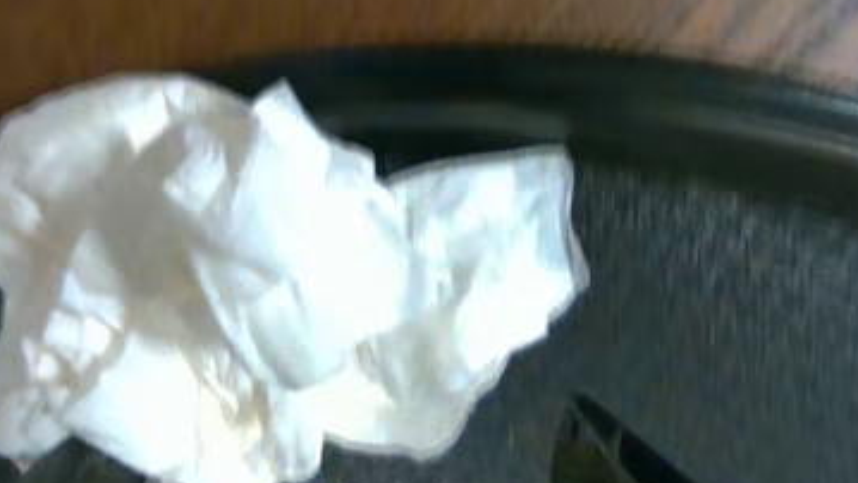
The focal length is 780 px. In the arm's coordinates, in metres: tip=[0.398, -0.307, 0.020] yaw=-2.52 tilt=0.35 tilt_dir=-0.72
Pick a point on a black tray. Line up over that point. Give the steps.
Black tray: pixel (840, 328)
Going straight down, the gripper lands at: (350, 431)
Error right in the image: about 0.070 m
Error up in the image: about 0.009 m
Image right, in the arm's axes = (cos(yaw), sin(yaw)) = (cos(-2.52), sin(-2.52)) = (-0.813, -0.582)
Image up, in the arm's axes = (-sin(yaw), cos(yaw)) = (0.582, -0.813)
Move = error right * image right + error up * image up = 0.070 * (-0.813, -0.582) + 0.009 * (0.582, -0.813) = (-0.052, -0.048) m
Target = tip + move = (0.398, -0.307) + (-0.052, -0.048) = (0.346, -0.355) m
Distance to move = sqrt((-0.052)^2 + (-0.048)^2) = 0.071 m
Lined up before moving (within 0.02 m)? 0.071 >= 0.02, so no
